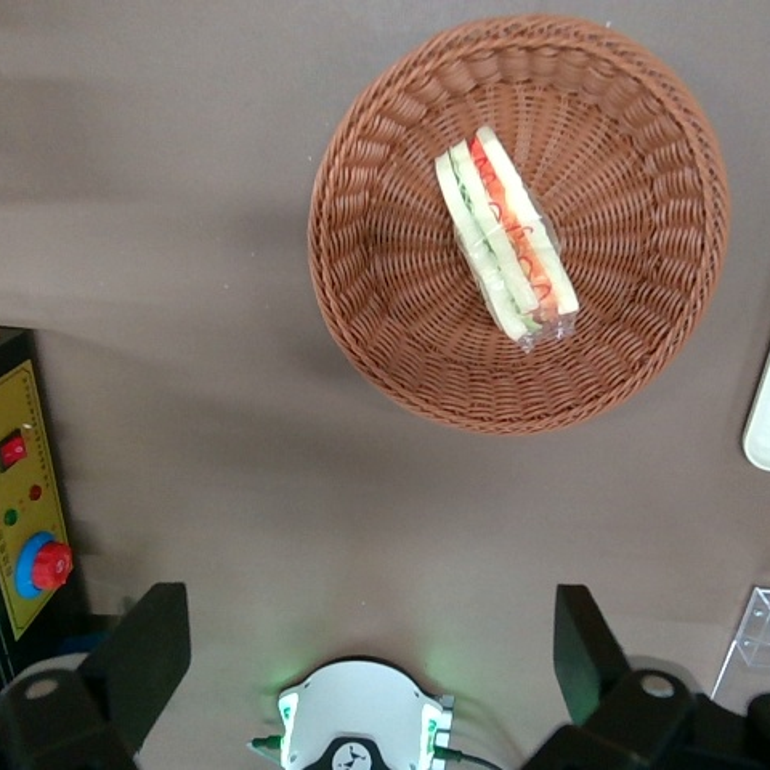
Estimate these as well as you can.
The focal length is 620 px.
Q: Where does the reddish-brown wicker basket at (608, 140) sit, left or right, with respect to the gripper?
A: It's right for the reddish-brown wicker basket at (608, 140).
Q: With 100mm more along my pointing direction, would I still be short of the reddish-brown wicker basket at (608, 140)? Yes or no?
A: yes
